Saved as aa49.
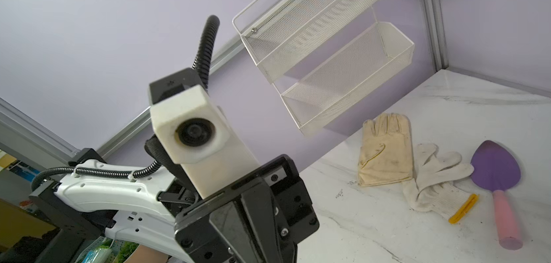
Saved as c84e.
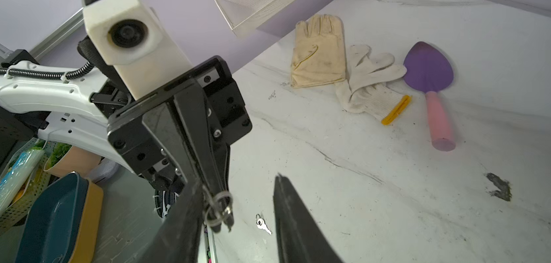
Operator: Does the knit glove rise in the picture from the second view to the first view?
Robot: no
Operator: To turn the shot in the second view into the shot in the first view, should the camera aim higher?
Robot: yes
